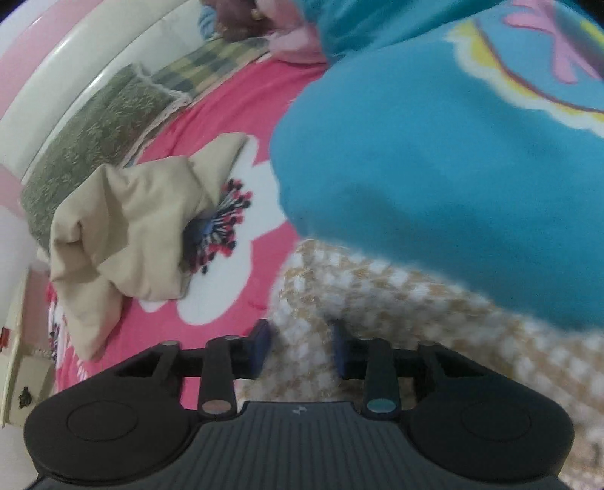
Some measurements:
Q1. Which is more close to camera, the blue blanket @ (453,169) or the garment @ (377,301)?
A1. blue blanket

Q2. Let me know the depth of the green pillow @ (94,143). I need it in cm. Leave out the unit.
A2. 43.7

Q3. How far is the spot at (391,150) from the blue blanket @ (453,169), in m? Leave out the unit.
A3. 0.027

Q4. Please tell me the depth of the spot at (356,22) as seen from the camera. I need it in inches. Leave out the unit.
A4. 7.3

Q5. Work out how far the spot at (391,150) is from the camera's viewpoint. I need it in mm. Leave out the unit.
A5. 105

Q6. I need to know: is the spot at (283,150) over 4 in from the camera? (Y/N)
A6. Y.

